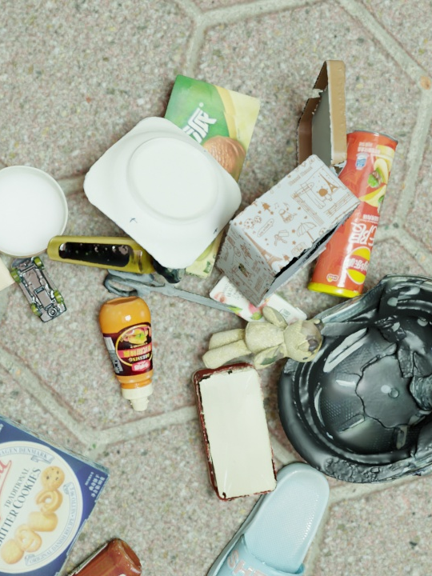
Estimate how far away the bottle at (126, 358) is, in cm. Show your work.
Edge pixels: (125, 297), (136, 411)
Actual size across the view: about 14.8 cm
Size in pixels = sqrt((136 - 125)^2 + (411 - 297)^2) = 115 px
Focal length: about 730 px
Distance = focal length * actual size / size in pixels = 730 * 14.8 / 115 = 93.9 cm
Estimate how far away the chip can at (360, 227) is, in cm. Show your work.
Edge pixels: (375, 132), (332, 294)
Actual size across the view: about 22.0 cm
Size in pixels = sqrt((375 - 332)^2 + (294 - 132)^2) = 168 px
Distance = focal length * actual size / size in pixels = 730 * 22.0 / 168 = 95.6 cm
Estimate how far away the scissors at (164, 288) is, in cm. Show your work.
Edge pixels: (104, 287), (236, 307)
Actual size across the view: about 17.0 cm
Size in pixels = sqrt((236 - 104)^2 + (307 - 287)^2) = 134 px
Distance = focal length * actual size / size in pixels = 730 * 17.0 / 134 = 92.6 cm
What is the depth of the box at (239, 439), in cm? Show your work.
Edge pixels: (224, 366), (245, 496)
Actual size across the view: about 17.3 cm
Size in pixels = sqrt((245 - 224)^2 + (496 - 366)^2) = 132 px
Distance = focal length * actual size / size in pixels = 730 * 17.3 / 132 = 95.7 cm
